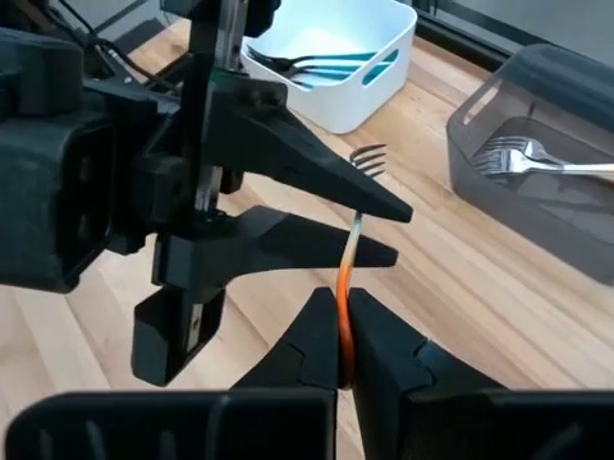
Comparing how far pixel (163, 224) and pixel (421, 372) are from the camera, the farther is pixel (163, 224).
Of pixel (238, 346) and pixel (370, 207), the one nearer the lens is pixel (370, 207).
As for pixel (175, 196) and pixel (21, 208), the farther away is pixel (175, 196).
